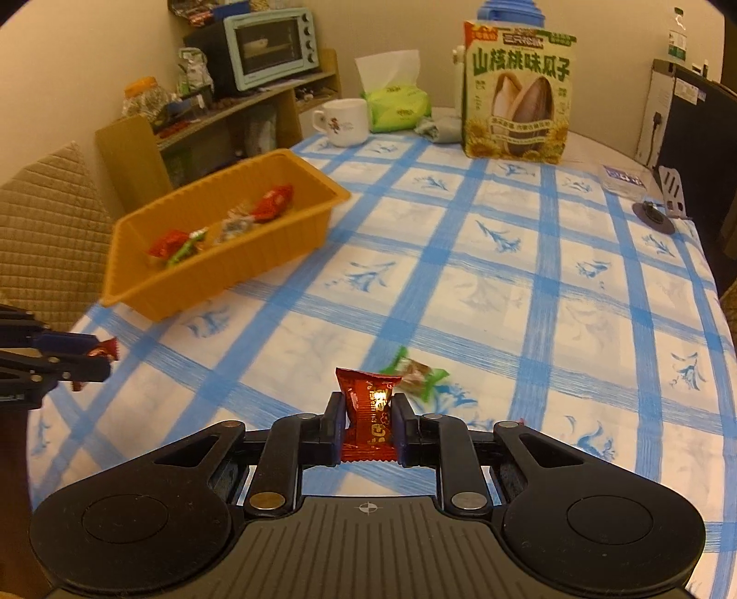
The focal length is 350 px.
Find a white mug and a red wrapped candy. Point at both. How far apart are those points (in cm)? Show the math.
White mug: pixel (343, 120), depth ≈ 54.6 cm
Red wrapped candy: pixel (369, 410), depth ≈ 13.1 cm
Gap in the image plane ≈ 39.5 cm
Depth gap = 54.6 − 13.1 = 41.5 cm
Straight-line distance = √(gap in the image plane² + depth gap²) = √(39.5² + 41.5²) = 57.3 cm
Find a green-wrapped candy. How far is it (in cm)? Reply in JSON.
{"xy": [415, 376], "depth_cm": 24.6}
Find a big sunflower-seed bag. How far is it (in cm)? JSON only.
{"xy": [516, 92], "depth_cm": 42.5}
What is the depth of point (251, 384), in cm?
26.6
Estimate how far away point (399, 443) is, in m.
0.102
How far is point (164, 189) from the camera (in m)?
0.778
